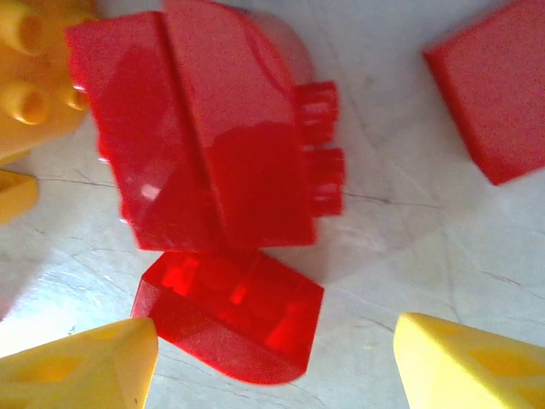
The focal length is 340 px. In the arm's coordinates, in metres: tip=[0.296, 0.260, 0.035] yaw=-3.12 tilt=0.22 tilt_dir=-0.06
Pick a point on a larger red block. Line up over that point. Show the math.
Larger red block: at (213, 135)
Spot straight below the gripper: (273, 331)
Gap right in the picture ~ -0.008 m
Gap up in the picture ~ 0.057 m
Picture right, in the arm's axes = (cos(yaw), sin(yaw)) = (cos(-3.12), sin(-3.12)) = (-1.000, -0.022)
Picture up, in the arm's axes = (-sin(yaw), cos(yaw)) = (0.022, -1.000)
Move = gap right * picture right + gap up * picture up = -0.008 * (-1.000, -0.022) + 0.057 * (0.022, -1.000) = (0.009, -0.057) m
New position = tip + move = (0.296, 0.260) + (0.009, -0.057) = (0.305, 0.203) m
Length of the move = sqrt(0.009**2 + (-0.057)**2) = 0.058 m
Lined up before the move (within 0.02 m)? 0.058 >= 0.02, so no
